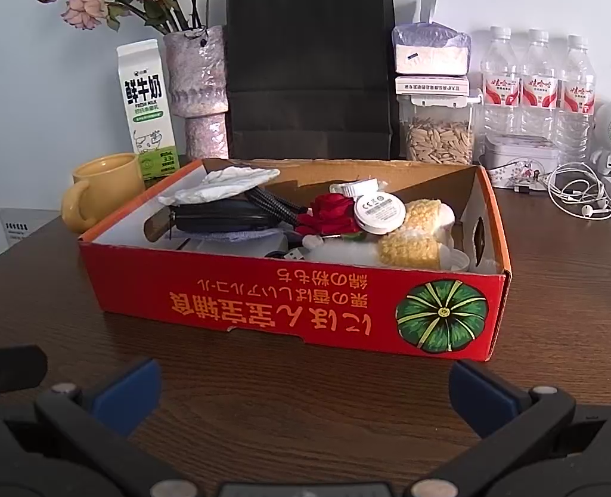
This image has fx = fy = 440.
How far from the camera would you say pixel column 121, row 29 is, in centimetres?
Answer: I'd estimate 79.6 centimetres.
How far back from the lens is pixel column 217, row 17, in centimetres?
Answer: 72.1 centimetres or so.
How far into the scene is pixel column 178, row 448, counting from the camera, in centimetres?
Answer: Close to 23.6 centimetres.
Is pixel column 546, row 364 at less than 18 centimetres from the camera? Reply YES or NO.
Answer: NO.
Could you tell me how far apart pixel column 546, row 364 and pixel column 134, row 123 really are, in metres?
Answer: roughly 0.666 metres
